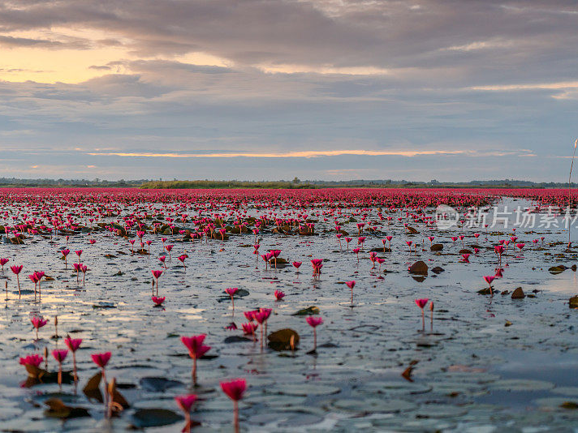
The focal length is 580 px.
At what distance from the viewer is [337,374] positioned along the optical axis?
497 centimetres

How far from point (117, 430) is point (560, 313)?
19.4 ft

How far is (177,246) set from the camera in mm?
16001

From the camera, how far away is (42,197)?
1968 inches

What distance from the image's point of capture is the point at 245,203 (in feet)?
136

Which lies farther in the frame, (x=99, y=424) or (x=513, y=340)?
(x=513, y=340)

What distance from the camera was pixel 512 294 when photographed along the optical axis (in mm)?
8475

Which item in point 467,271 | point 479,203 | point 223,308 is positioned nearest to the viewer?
point 223,308

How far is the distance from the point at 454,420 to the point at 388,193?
53.8 metres

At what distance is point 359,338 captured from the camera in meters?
6.21

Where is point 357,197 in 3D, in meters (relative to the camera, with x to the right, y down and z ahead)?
(5.56, -1.54, 46.89)

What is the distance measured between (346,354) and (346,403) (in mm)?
1300

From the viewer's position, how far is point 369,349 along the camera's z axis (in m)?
5.73

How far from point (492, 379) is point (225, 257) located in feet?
30.8

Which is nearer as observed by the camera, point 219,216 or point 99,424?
point 99,424

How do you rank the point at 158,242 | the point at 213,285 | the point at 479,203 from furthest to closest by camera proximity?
the point at 479,203 > the point at 158,242 > the point at 213,285

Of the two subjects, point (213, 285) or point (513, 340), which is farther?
point (213, 285)

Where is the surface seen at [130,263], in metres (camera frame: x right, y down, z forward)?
(-3.41, 1.00, 12.42)

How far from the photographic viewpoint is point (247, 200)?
144 feet

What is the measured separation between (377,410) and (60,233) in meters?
17.3

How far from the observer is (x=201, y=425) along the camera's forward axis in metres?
3.92

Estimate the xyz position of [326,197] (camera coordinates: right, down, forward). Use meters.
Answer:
(3.01, -1.52, 46.12)

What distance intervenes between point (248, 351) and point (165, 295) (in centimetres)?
337
